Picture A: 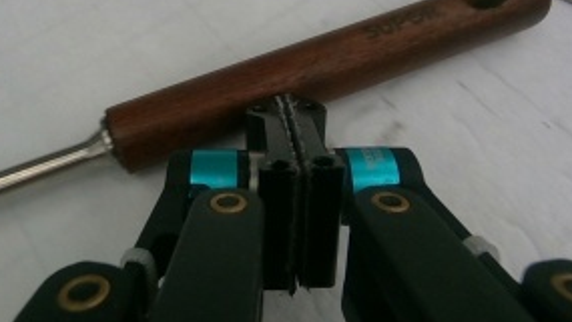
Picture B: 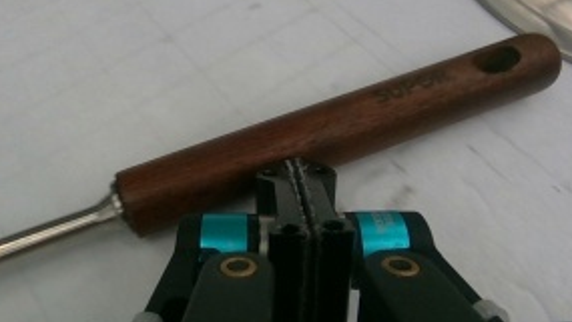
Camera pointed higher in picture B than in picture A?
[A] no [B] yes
B
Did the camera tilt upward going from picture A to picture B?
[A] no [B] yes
B
